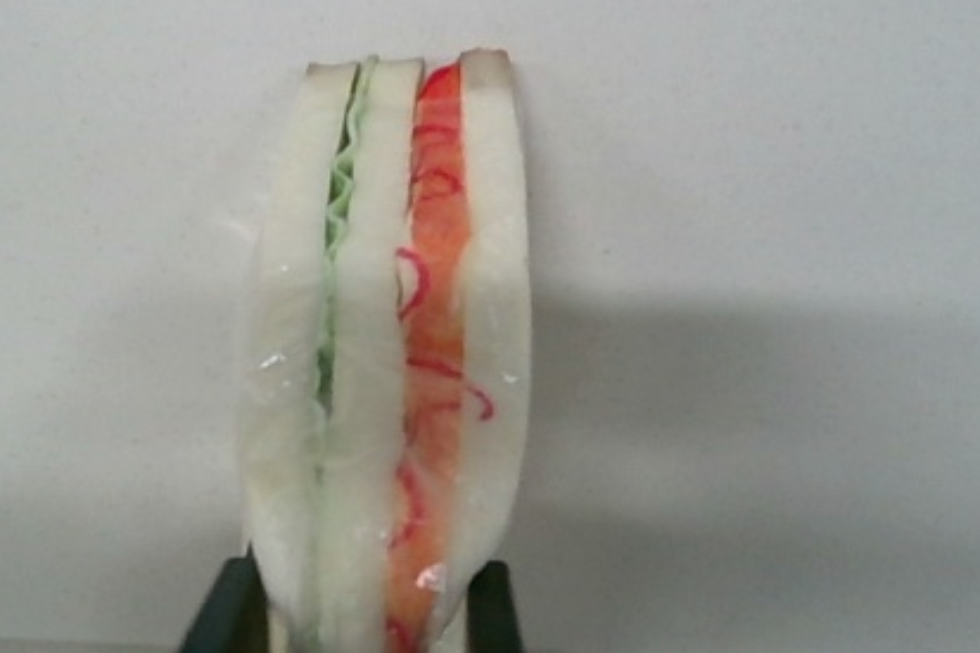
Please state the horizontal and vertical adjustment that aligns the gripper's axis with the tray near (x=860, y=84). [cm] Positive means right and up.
(+10.9, +9.5)
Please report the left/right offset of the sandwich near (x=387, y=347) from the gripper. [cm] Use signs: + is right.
+0.4
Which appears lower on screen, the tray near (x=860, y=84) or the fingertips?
the fingertips
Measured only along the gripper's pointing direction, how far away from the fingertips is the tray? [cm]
6.2
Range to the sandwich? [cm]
15.2
